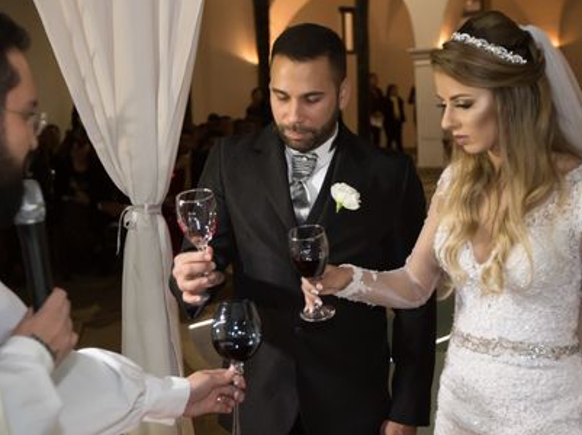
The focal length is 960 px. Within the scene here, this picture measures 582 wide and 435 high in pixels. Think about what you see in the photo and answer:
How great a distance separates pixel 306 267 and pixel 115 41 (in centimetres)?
139

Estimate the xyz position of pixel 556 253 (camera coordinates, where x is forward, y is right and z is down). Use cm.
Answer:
(246, 67, 9)

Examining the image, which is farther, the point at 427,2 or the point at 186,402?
the point at 427,2

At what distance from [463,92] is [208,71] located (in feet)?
53.5

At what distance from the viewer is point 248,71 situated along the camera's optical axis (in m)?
19.2

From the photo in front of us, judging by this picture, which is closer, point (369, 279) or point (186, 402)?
point (186, 402)

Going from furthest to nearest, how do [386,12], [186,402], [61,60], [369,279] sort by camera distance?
[386,12], [61,60], [369,279], [186,402]

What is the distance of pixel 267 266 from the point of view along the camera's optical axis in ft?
9.48

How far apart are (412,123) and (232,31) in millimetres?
6993

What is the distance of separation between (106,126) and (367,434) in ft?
4.84

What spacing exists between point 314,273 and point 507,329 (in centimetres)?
54

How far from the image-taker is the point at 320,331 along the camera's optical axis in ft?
9.48

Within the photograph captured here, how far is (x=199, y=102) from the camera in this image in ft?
60.3

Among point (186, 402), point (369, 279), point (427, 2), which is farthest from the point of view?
point (427, 2)

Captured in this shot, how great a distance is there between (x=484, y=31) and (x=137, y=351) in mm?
1808

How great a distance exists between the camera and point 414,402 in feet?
9.30

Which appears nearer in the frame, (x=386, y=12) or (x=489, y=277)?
(x=489, y=277)

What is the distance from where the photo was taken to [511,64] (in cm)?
249

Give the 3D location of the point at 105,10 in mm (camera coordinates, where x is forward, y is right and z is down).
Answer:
(3451, -670, -746)

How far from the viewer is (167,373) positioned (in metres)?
3.56

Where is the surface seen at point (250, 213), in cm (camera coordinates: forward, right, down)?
(291, -12, -1)

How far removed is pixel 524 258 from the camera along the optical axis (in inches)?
99.1

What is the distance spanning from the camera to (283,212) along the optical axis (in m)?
2.87
